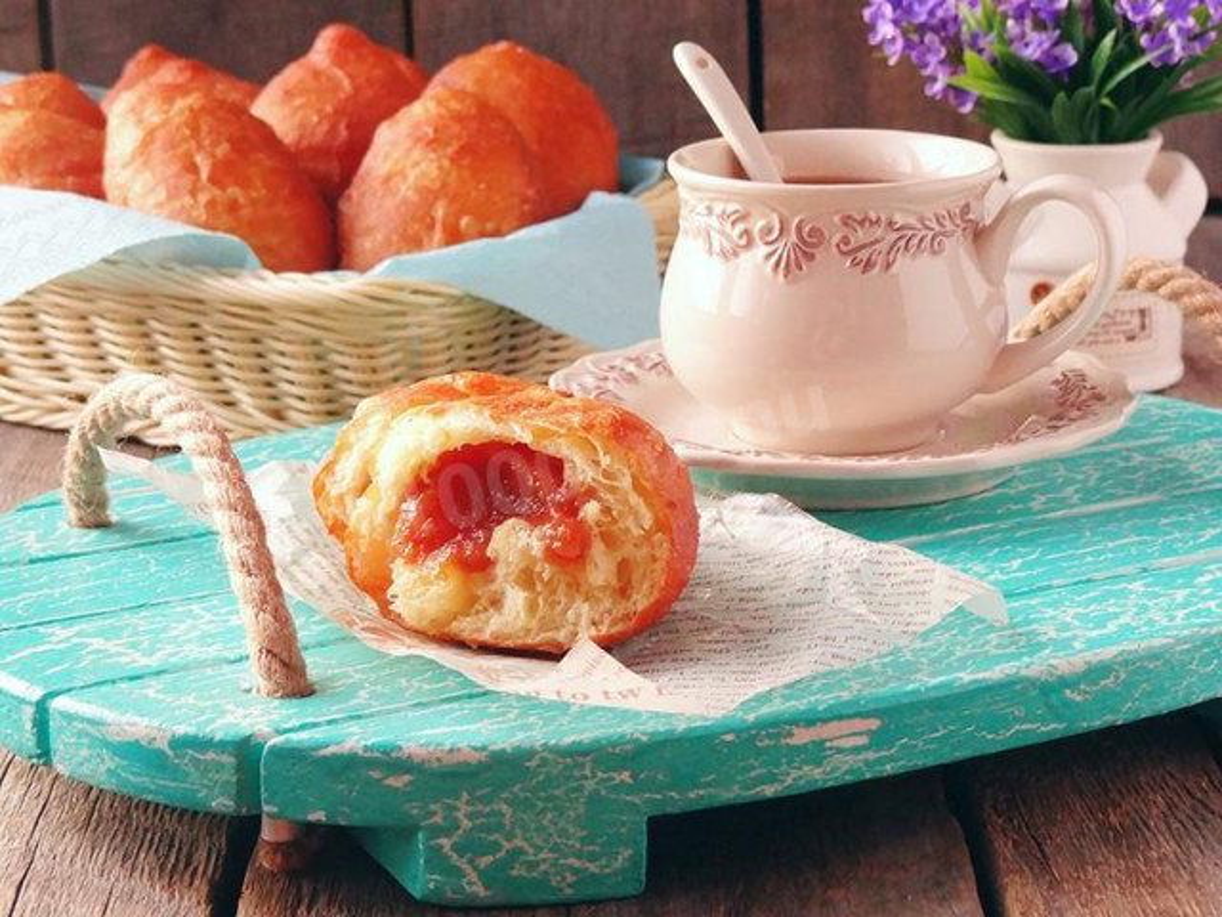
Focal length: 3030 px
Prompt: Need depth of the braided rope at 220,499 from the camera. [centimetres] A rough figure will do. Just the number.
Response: 63

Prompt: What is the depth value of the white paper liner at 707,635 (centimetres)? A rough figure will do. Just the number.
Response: 66

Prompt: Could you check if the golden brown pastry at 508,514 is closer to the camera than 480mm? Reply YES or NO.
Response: NO

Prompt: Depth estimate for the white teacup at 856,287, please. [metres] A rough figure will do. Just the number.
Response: 0.73

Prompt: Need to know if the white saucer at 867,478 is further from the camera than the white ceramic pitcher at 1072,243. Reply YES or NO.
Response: NO

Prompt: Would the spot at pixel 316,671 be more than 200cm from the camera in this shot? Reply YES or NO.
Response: NO

